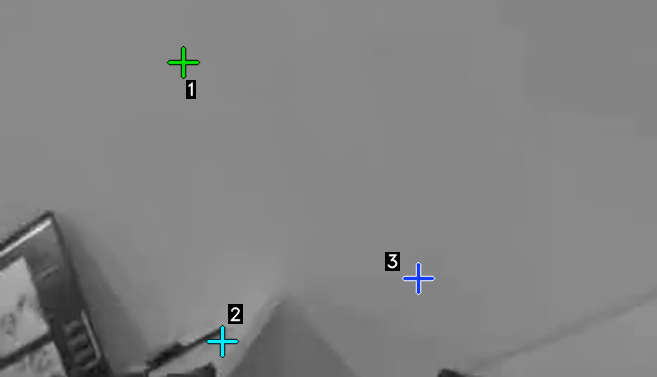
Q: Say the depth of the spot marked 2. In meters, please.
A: 0.598
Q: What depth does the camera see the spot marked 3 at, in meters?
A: 0.690
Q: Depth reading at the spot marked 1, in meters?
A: 0.695
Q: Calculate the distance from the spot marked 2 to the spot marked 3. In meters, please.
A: 0.248
